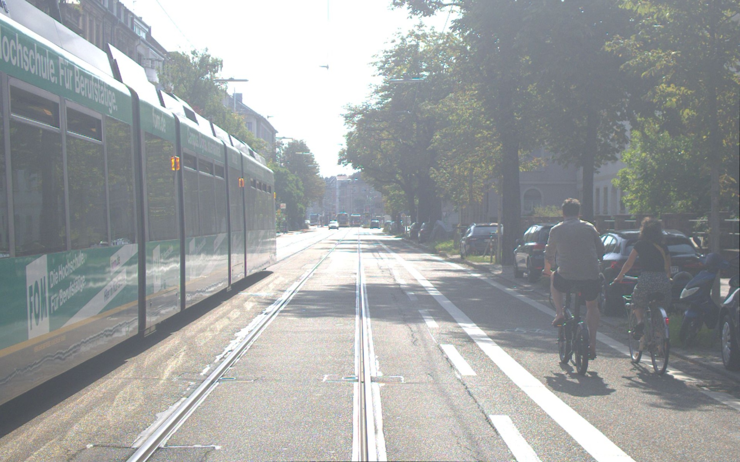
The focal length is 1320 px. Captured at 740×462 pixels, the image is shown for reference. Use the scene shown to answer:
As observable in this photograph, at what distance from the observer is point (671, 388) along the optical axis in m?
13.1

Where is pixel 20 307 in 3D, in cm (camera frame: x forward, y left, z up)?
(905, 238, -56)

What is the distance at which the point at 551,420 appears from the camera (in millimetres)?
10468

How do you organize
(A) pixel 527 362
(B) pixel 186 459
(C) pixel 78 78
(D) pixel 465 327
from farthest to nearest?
(D) pixel 465 327 > (A) pixel 527 362 > (C) pixel 78 78 > (B) pixel 186 459

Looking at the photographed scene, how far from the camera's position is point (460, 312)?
74.0 ft

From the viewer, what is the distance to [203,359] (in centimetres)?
1468

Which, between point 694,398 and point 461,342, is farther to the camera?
point 461,342

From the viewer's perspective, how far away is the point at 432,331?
1870 centimetres

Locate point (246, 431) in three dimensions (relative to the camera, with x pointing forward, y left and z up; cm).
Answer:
(966, 88, -149)

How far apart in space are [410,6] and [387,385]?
2962 centimetres

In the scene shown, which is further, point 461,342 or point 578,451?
point 461,342

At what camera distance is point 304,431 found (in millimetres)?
9678

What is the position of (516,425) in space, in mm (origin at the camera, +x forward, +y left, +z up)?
(10121, -1140, -1517)

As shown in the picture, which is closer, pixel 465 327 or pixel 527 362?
pixel 527 362

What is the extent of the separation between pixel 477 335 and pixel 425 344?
161 centimetres

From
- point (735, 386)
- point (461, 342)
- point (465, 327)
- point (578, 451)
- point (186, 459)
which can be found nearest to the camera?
point (186, 459)

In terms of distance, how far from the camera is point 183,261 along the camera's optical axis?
55.5 ft

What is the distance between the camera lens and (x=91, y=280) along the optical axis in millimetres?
11379

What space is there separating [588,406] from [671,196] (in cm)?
3764

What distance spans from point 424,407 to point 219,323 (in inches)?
355

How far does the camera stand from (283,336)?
17.3m

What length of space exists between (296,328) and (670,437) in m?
9.50

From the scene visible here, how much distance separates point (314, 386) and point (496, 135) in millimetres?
29552
